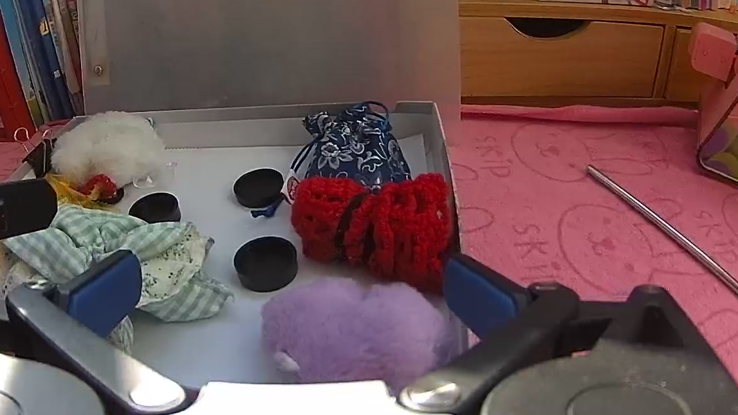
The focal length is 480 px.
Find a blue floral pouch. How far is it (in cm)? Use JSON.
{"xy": [354, 146], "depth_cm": 29.2}
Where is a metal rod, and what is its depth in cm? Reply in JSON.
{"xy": [701, 253], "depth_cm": 20.1}
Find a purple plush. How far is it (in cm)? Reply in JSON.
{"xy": [354, 329], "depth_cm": 17.2}
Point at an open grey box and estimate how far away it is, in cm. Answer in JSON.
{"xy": [438, 143], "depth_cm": 29.7}
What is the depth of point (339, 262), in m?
0.246
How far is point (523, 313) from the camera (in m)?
0.076
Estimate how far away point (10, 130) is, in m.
0.438
